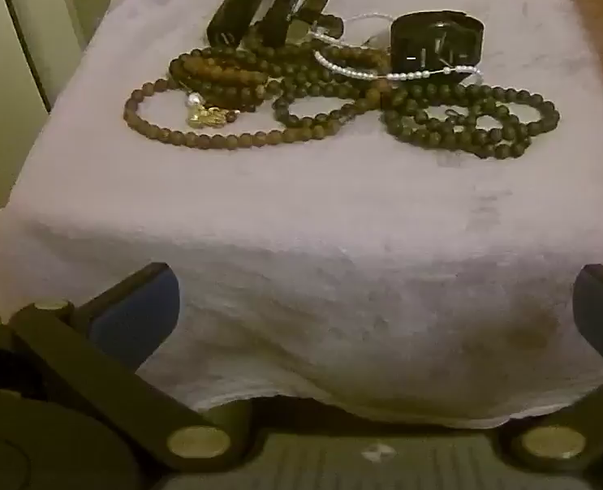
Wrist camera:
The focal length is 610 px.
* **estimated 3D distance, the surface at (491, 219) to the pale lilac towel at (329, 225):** 3.1 inches
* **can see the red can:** False
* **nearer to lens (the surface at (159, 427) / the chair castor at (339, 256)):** No chair castor in this image
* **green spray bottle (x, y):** Not found
